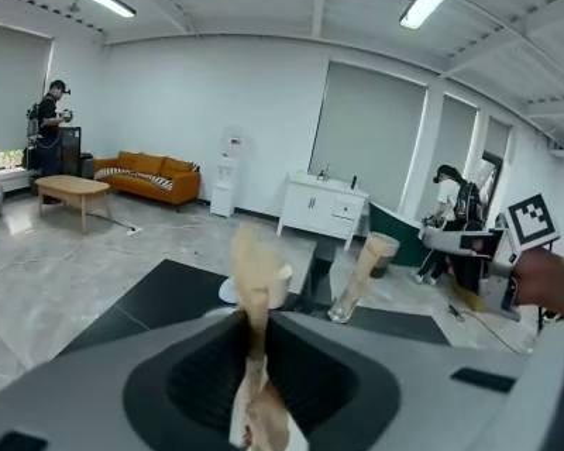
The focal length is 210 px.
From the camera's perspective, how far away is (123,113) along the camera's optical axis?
2.775 m

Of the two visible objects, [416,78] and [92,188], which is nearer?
[92,188]

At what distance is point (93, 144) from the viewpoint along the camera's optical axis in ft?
9.781

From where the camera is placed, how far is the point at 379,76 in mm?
2567

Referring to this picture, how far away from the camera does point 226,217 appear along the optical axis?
2955 millimetres

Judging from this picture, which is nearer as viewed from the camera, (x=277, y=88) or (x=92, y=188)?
(x=92, y=188)

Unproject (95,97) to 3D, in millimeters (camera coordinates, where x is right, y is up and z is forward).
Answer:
(-3382, 2328, 2595)

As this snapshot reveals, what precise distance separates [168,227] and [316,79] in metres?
2.797

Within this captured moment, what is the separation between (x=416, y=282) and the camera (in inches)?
92.66

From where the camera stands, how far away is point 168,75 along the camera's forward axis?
2.575 meters

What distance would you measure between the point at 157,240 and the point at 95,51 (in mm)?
3784

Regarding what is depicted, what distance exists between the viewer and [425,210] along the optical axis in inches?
122.35

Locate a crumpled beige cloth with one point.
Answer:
[254,268]

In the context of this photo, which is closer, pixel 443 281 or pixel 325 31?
pixel 325 31

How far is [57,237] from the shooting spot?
4.609ft

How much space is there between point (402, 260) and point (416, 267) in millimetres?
254

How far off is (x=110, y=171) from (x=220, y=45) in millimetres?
2588

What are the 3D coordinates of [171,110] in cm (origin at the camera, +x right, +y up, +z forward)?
(-170.8, 180.8, 276.7)
